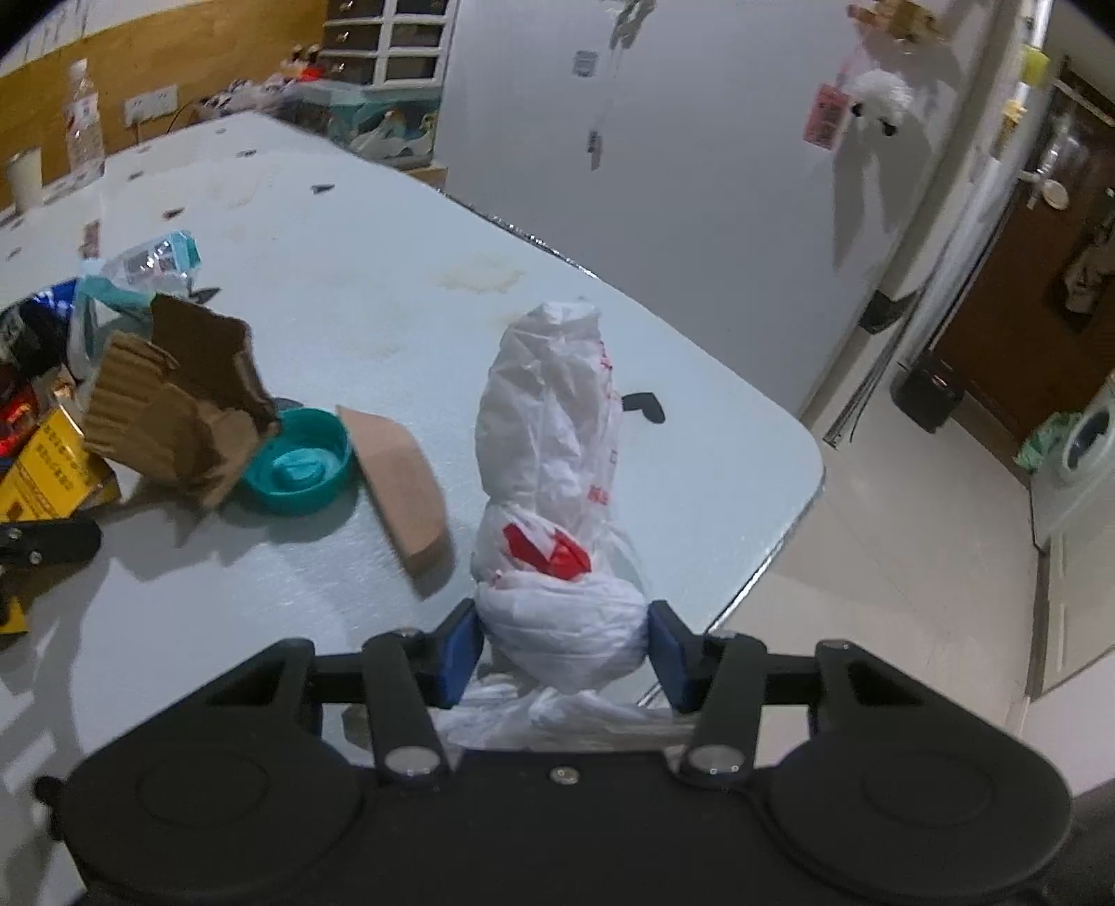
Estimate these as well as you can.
### For someone behind the camera facing the same way, is the teal lid on their right-hand side?
No

### If the image were rotated a full 360 degrees, which side would the teal lid be on, left or right?
Left

